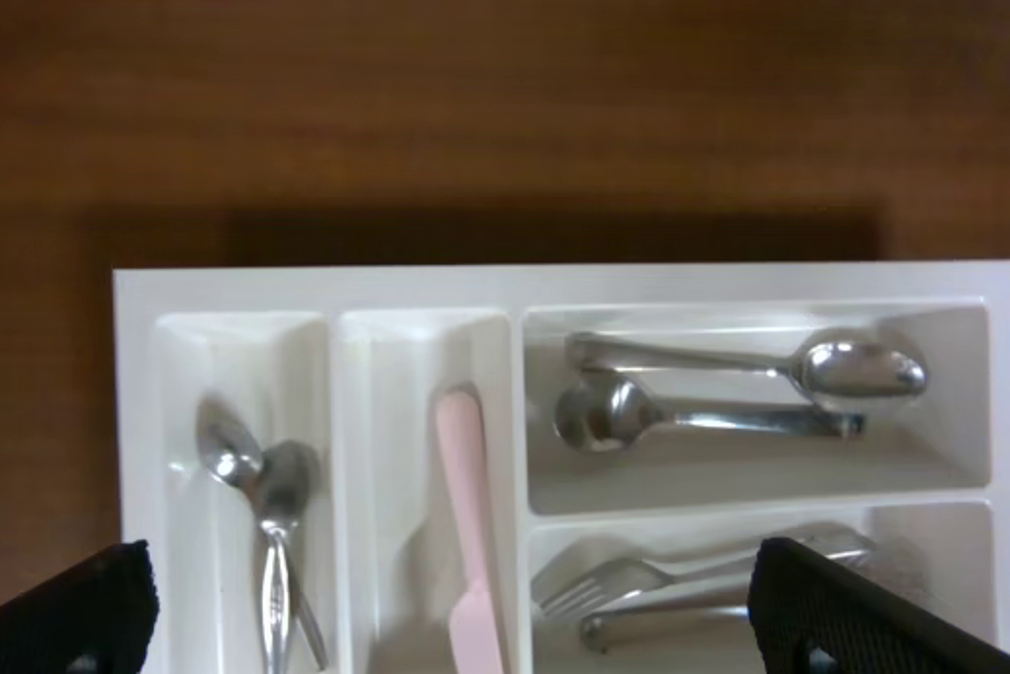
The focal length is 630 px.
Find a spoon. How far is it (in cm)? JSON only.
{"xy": [851, 373], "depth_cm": 34.3}
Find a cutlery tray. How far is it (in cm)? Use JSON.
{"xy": [331, 349], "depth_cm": 29.0}
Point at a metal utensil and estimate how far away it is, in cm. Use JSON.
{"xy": [608, 410], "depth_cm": 32.8}
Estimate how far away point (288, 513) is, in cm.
31.5
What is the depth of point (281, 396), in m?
0.325
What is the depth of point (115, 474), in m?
0.321
